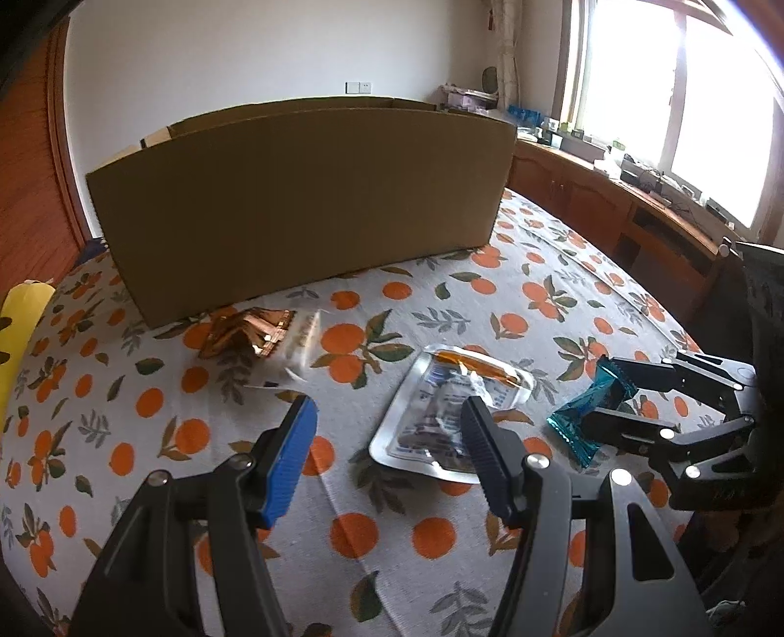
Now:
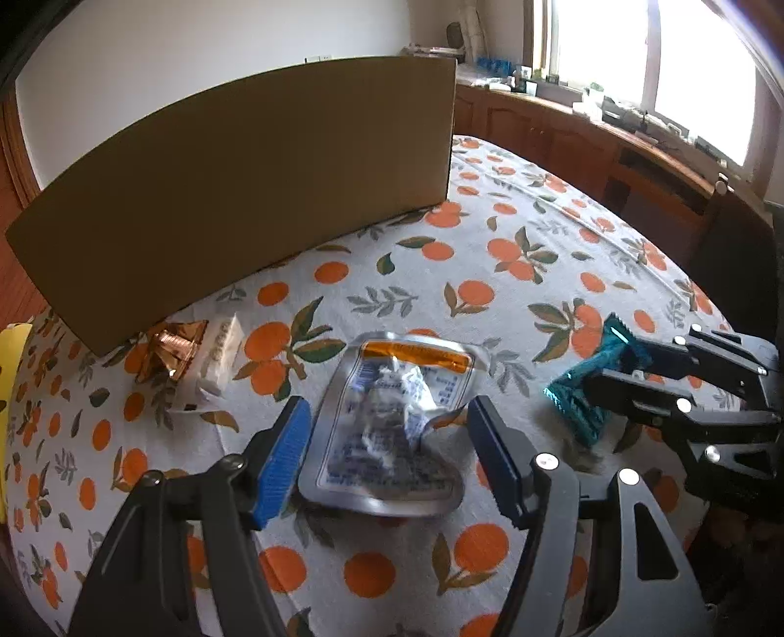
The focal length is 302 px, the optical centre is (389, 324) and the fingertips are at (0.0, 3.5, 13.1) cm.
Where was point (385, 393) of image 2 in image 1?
[458, 388]
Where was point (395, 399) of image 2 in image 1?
[466, 393]
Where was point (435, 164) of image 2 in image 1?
[486, 213]
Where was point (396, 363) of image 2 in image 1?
[464, 370]
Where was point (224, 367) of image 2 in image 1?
[306, 354]
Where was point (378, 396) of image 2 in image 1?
[451, 389]
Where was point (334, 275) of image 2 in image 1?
[399, 293]
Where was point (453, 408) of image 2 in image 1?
[505, 409]
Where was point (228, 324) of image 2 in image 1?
[312, 317]
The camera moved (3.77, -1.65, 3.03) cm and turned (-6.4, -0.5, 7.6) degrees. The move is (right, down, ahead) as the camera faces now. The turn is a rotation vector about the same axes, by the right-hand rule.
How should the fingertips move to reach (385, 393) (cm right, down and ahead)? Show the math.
In image 1: (458, 388)
Lens distortion: small
Corrected for the turn = (458, 388) rotated by (6.4, 0.5, -7.6) degrees = (465, 344)
Disparity in x = 465 - 385 = 80 px
Pixels from centre = 465 - 389 = 76 px
Depth = (focal length * move right - pixels from centre * move ahead) / disparity = (302 * 3.77 - 76 * 3.03) / 80 = (1138.54 - 230.28) / 80 = 908.26 / 80 = 11.4 cm
Right of the camera = (x - centre x) * depth / focal length = (385 - 389) * 11.4 / 302 = -0.2 cm
Down from the camera = (y - centre y) * depth / focal length = (393 - 324) * 11.4 / 302 = 2.6 cm
From the fingertips = (right, down, depth) - fingertips = (-0.2, 2.6, 11.4) - (0.0, 3.5, 13.1) = (-0.2, -0.9, -1.7) cm
If I closed now, would that point be between the fingertips? maybe
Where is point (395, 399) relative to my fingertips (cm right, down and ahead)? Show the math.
In image 1: (466, 393)
Lens distortion: small
Corrected for the turn = (466, 393) rotated by (6.4, 0.5, -7.6) degrees = (474, 348)
Disparity in x = 474 - 395 = 79 px
Pixels from centre = 474 - 389 = 85 px
Depth = (focal length * move right - pixels from centre * move ahead) / disparity = (302 * 3.77 - 85 * 3.03) / 79 = (1138.54 - 257.55) / 79 = 880.99 / 79 = 11.2 cm
Right of the camera = (x - centre x) * depth / focal length = (395 - 389) * 11.2 / 302 = 0.2 cm
Down from the camera = (y - centre y) * depth / focal length = (399 - 324) * 11.2 / 302 = 2.8 cm
From the fingertips = (right, down, depth) - fingertips = (0.2, 2.8, 11.2) - (0.0, 3.5, 13.1) = (0.2, -0.7, -1.9) cm
If I closed now, would that point be between the fingertips? maybe
